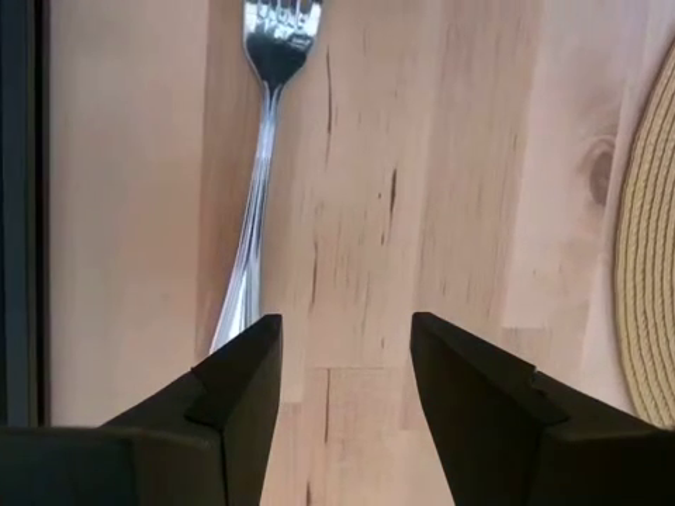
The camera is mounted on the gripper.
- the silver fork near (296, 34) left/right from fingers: 0.016 m left
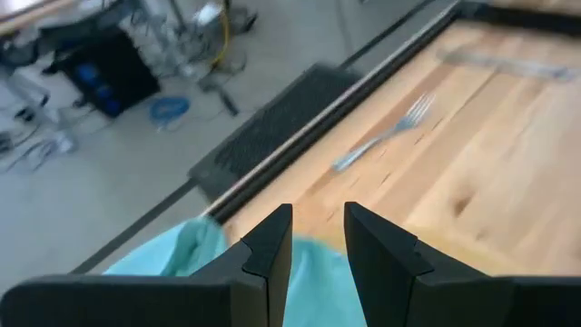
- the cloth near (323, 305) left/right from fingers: 0.020 m right
